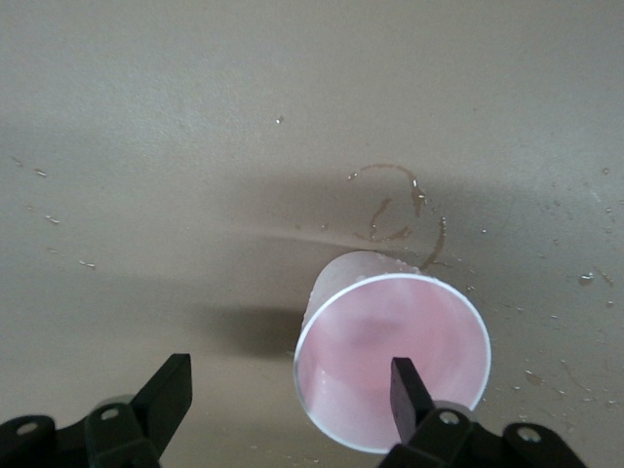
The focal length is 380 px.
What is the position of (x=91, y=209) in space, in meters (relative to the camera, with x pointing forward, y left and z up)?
(0.210, 0.125, 0.016)

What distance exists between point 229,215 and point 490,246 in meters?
0.15

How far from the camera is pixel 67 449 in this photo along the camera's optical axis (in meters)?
0.10

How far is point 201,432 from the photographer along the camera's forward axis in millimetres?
241

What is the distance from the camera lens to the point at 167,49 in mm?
195

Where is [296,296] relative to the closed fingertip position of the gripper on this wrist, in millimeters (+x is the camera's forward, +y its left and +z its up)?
(61, 0, 27)

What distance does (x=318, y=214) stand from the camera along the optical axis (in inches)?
8.51

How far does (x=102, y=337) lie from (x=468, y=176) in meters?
0.23

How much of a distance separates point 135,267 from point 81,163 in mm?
64

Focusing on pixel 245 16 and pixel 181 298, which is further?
pixel 181 298

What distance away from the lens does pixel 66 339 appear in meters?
0.22

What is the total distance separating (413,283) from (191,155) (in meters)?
0.14

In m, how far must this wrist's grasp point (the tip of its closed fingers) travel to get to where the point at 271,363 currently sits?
0.07

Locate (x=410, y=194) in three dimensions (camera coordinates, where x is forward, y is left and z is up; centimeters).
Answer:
(21.7, -5.5, 2.5)

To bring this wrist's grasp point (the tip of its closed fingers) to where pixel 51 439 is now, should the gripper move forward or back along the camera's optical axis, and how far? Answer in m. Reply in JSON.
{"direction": "back", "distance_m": 0.063}

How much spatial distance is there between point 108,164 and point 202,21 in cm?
9.1

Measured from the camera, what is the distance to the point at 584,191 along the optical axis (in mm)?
221

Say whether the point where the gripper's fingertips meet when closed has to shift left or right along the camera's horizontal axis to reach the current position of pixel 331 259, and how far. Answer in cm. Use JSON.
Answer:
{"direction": "right", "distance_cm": 2.0}

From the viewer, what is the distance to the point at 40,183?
0.21 m

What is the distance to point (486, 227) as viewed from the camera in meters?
0.22

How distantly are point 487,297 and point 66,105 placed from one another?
263 mm

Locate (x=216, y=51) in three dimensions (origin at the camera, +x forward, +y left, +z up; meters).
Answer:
(0.197, 0.051, 0.098)

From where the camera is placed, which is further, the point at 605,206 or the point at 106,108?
the point at 605,206

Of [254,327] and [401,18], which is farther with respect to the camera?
[254,327]

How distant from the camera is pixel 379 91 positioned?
0.671 ft
